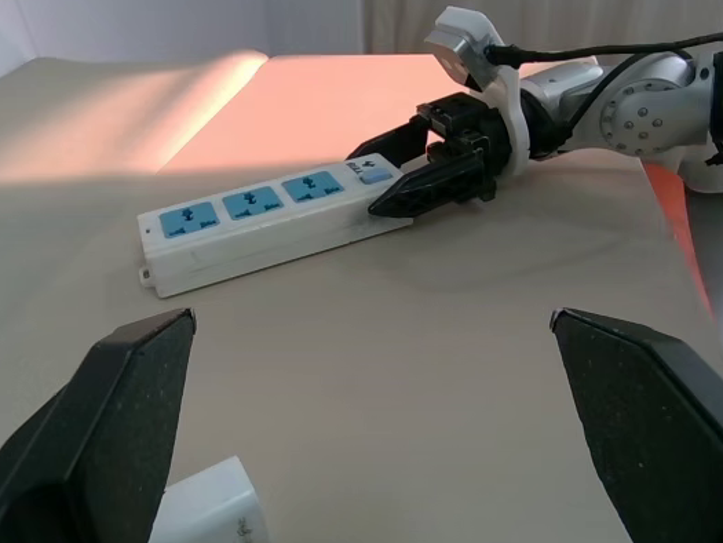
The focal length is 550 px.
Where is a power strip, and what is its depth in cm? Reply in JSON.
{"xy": [203, 243], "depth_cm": 34.4}
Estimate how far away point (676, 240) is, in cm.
35.6
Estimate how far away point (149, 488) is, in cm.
7.9
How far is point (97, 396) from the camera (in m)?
0.07
